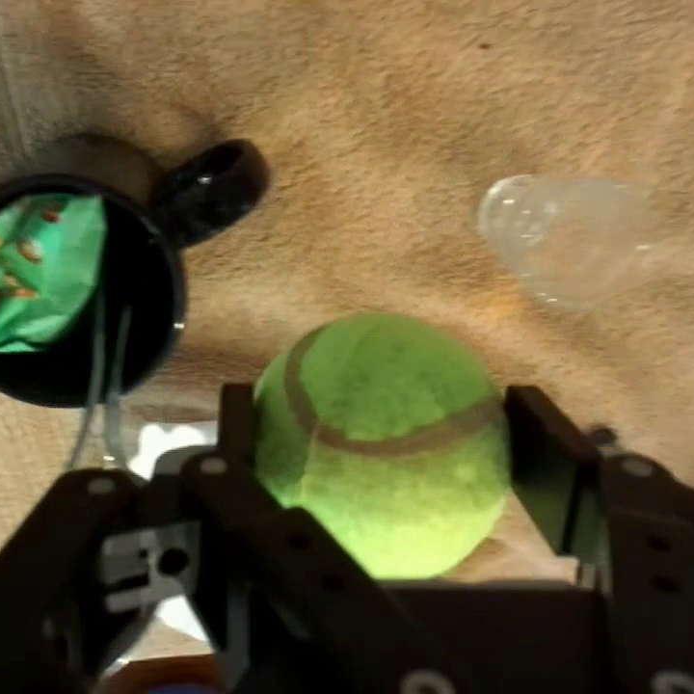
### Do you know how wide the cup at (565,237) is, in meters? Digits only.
0.081

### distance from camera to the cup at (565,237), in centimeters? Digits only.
33.0

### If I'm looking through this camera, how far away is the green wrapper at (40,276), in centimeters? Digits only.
24.3

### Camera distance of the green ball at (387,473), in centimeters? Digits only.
13.9

